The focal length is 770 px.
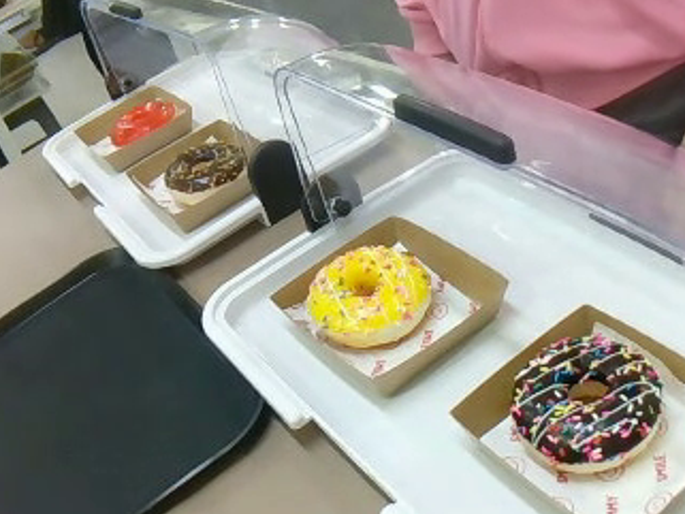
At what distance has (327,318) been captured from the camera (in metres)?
0.56

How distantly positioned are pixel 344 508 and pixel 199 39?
439mm

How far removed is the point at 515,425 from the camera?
44.0 cm

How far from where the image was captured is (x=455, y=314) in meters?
0.56

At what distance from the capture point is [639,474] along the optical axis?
415mm

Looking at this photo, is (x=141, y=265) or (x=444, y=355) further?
(x=141, y=265)

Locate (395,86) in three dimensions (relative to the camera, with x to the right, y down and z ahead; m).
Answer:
(0.033, -0.109, 0.480)

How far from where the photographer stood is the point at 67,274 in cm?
78.8

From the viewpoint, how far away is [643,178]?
1.174 ft

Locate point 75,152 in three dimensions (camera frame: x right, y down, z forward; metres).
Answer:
(-0.360, -0.147, 0.996)

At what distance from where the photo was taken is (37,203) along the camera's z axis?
3.098ft

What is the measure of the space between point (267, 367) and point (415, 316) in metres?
0.11

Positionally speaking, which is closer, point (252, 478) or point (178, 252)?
point (252, 478)

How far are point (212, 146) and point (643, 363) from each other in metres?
0.55

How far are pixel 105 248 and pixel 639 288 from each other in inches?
21.43

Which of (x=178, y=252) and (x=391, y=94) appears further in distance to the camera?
(x=178, y=252)

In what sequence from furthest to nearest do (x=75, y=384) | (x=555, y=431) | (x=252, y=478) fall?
(x=75, y=384), (x=252, y=478), (x=555, y=431)

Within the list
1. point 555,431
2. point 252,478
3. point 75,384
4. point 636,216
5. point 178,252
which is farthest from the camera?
point 178,252

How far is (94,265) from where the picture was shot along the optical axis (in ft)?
2.54

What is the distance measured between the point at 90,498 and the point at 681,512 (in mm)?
409

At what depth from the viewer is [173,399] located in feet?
1.93

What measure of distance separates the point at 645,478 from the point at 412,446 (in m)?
0.15

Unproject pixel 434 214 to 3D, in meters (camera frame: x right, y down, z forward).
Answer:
(0.080, -0.038, 0.676)
